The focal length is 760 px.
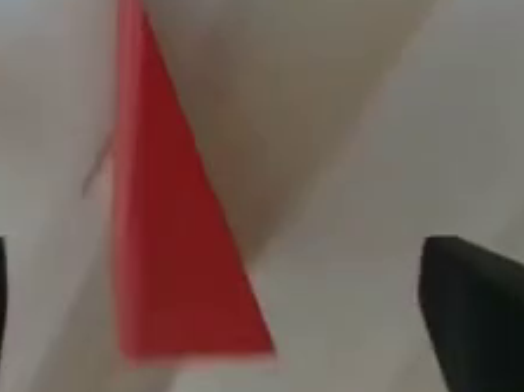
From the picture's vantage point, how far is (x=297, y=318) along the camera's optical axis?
0.545 ft

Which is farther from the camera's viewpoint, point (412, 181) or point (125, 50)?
point (412, 181)

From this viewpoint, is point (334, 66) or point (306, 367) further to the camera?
point (306, 367)

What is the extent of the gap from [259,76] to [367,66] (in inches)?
0.82

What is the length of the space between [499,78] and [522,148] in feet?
0.055

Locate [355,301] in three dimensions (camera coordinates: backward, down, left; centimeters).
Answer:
(-16.8, 2.2, -1.9)

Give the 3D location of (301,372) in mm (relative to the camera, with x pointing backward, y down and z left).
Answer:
(-172, 38, -8)

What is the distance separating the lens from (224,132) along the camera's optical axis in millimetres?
145

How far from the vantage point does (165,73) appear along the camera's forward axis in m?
0.136

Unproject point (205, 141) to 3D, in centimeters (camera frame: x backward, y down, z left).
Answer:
(-14.4, -1.0, 1.1)

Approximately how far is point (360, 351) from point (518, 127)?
58 millimetres

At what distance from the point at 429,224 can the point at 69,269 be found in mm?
74

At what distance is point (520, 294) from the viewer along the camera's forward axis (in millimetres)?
90

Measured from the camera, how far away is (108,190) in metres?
0.143

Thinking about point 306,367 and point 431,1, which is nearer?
point 431,1

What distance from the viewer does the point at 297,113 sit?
0.147 metres

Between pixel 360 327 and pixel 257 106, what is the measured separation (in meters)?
0.057

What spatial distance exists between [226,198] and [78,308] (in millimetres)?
37

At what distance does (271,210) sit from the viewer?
0.505 feet

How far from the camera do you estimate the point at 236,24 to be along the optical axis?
0.448ft

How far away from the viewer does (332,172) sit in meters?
0.154
